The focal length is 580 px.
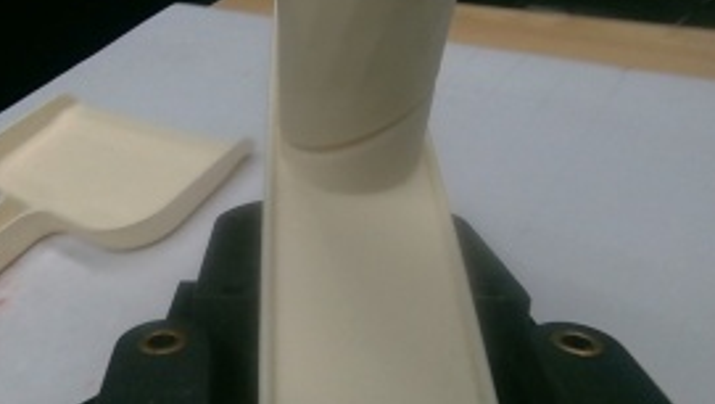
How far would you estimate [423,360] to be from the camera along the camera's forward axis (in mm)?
74

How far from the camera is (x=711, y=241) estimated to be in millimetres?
253

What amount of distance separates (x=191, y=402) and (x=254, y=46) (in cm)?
41.9

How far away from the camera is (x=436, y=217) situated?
9.2cm

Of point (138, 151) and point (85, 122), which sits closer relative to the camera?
point (138, 151)

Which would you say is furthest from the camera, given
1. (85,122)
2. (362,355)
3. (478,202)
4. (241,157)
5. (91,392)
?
(85,122)

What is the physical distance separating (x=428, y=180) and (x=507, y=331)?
2.8 cm

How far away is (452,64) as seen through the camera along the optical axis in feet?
1.274

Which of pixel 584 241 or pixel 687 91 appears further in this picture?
pixel 687 91

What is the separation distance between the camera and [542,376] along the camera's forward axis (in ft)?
0.225

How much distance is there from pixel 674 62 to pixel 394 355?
1.254 feet

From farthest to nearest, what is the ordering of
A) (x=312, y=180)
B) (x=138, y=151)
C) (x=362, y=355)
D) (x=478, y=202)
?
1. (x=138, y=151)
2. (x=478, y=202)
3. (x=312, y=180)
4. (x=362, y=355)

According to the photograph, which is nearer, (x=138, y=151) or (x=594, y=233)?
(x=594, y=233)

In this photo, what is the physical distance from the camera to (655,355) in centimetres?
21.5

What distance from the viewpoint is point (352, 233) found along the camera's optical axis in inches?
3.48

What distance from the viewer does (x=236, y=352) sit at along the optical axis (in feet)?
0.250

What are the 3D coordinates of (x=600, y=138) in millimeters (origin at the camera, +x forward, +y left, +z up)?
(314, -123, 32)

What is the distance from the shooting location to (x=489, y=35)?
1.444 feet

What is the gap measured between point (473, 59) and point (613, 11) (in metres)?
1.549

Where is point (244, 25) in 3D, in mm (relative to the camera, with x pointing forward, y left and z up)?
(482, 96, 148)

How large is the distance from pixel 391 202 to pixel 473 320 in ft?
0.079

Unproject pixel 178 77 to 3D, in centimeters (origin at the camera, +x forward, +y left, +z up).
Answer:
(42.6, 13.6, 9.4)

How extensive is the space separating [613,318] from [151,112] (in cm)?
30.9
